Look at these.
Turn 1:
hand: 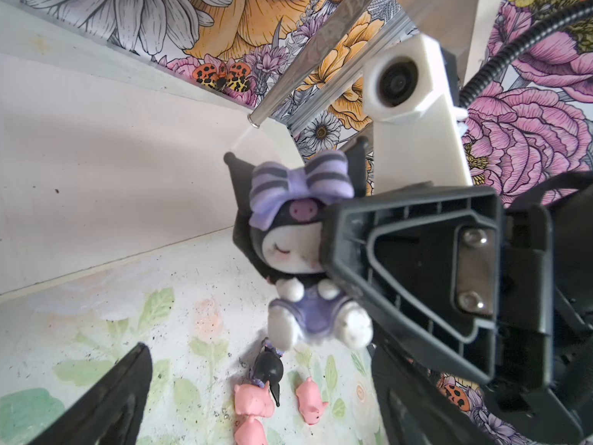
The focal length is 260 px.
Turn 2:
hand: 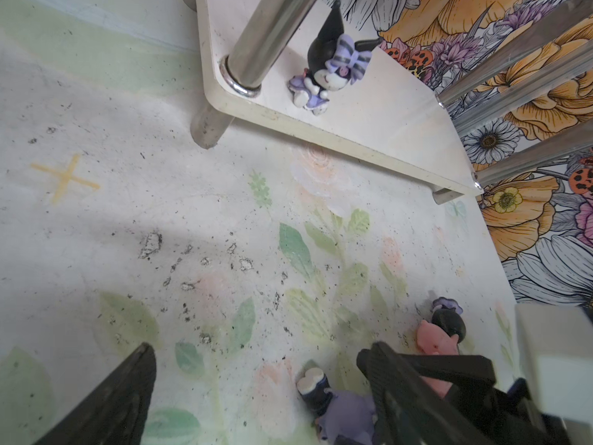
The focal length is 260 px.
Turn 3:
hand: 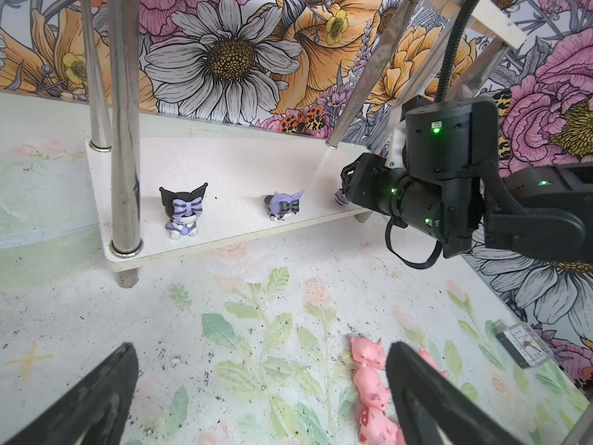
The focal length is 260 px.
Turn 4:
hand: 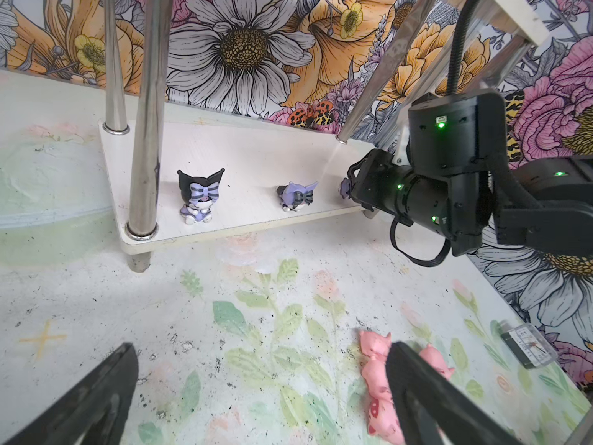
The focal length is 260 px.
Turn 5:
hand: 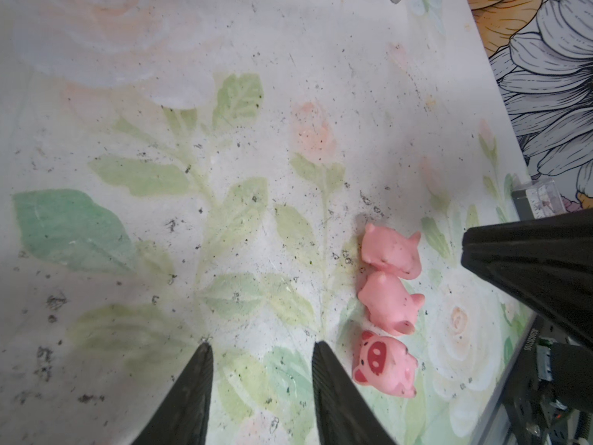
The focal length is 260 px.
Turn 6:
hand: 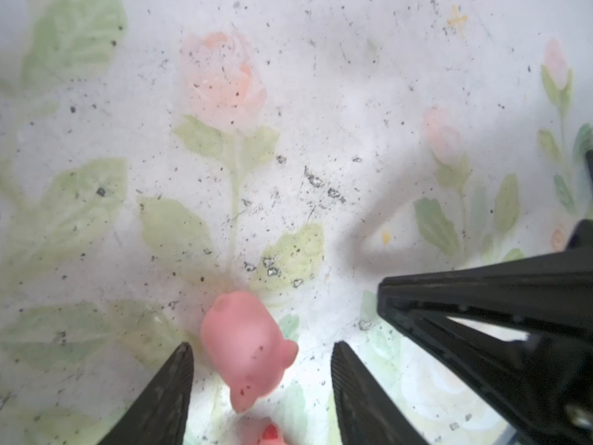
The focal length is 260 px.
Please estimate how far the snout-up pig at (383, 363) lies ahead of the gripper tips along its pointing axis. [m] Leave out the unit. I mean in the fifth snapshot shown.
0.041

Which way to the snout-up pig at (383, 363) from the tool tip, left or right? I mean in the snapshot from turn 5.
right

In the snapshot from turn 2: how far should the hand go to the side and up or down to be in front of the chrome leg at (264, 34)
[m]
right: 0.002 and up: 0.105

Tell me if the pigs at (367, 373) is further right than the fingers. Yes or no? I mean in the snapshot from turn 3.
Yes

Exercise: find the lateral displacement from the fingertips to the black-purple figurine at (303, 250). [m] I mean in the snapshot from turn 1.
right: 0.012

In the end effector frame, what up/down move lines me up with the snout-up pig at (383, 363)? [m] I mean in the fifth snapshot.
down: 0.062

